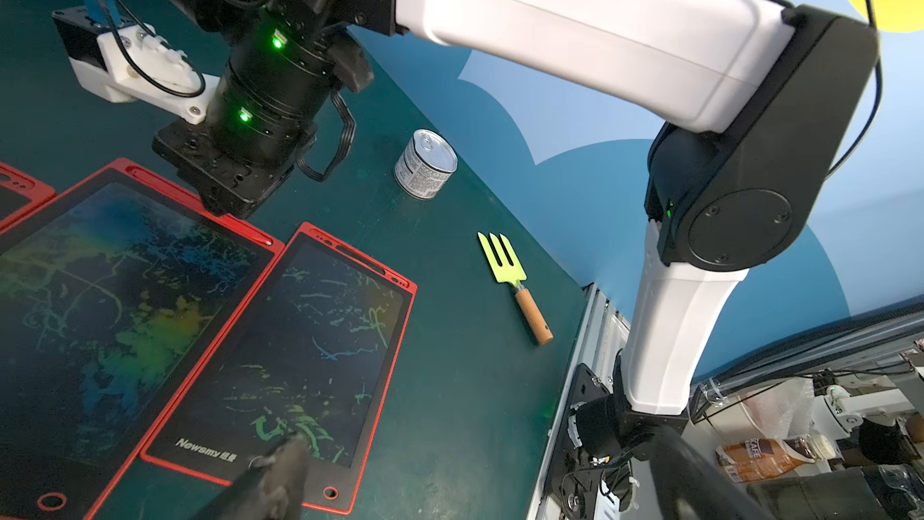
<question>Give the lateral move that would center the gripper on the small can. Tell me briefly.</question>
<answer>That's 0.070 metres left.</answer>
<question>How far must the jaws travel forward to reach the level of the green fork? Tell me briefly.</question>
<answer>That'd be 0.386 metres.</answer>
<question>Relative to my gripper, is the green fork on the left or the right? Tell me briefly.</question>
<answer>Easy: right.</answer>
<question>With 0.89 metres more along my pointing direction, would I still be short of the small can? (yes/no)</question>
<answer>no</answer>
